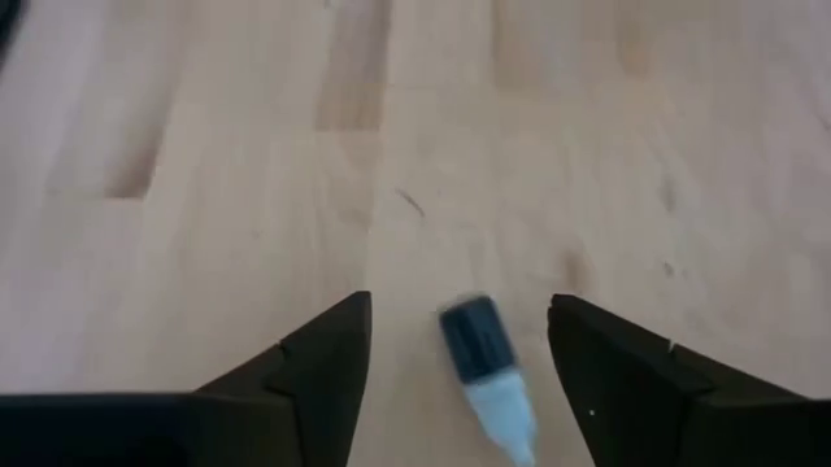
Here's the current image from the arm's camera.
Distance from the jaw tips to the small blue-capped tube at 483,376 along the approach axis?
10 mm
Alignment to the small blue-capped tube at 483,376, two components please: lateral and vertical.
right 10 mm / down 31 mm
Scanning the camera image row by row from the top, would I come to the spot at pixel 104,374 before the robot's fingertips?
no
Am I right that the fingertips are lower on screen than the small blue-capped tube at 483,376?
no
